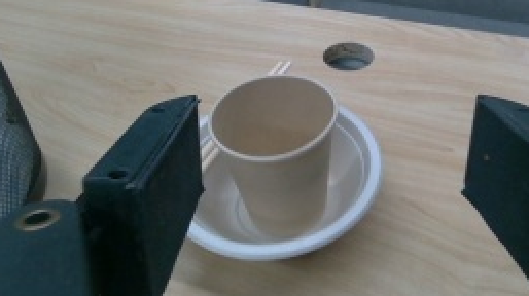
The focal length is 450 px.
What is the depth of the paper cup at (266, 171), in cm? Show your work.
True size ≈ 9.5 cm
Edge pixels: (259, 228), (278, 77)
Size in the image = √((278 - 259)² + (228 - 77)²) = 152 px
Depth = focal length · true size / size in the image = 450 · 9.5 / 152 = 28.1 cm
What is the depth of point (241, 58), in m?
0.46
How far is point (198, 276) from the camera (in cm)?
27.2
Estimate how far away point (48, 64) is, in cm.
47.5
